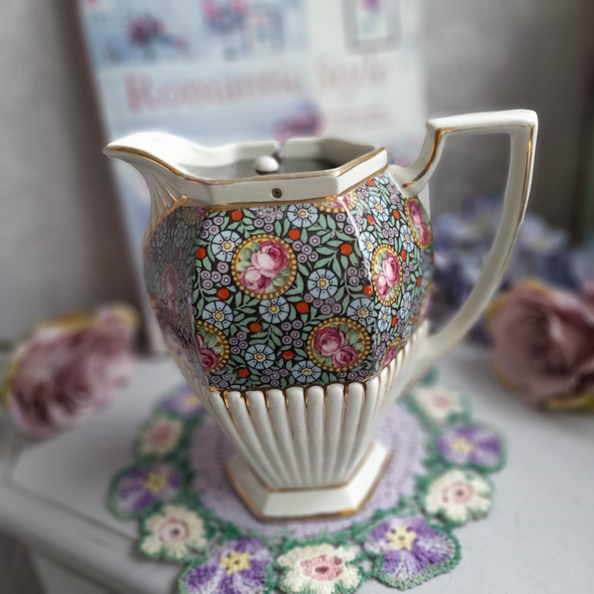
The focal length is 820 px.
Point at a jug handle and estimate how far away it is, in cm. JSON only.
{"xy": [509, 216], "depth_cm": 38.8}
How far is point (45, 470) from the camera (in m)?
0.497
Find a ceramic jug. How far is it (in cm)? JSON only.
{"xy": [306, 294], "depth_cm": 34.6}
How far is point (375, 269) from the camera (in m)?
0.351
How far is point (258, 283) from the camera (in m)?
0.347
